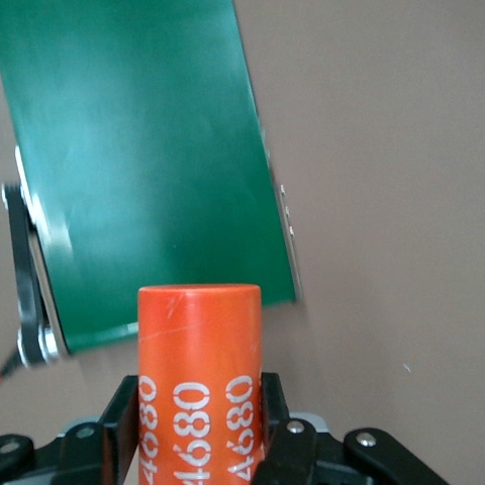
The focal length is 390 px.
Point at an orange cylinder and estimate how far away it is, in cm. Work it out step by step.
Location: (199, 330)
Edges: (138, 385), (259, 384)
Span in pixels = √((259 − 138)² + (385 − 384)²) = 121 px
Actual span ≈ 4.2 cm
Distance = focal length × actual span / span in pixels = 390 × 4.2 / 121 = 13.5 cm
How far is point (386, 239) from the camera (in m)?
0.337
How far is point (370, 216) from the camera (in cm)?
33.5
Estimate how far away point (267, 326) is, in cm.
32.6
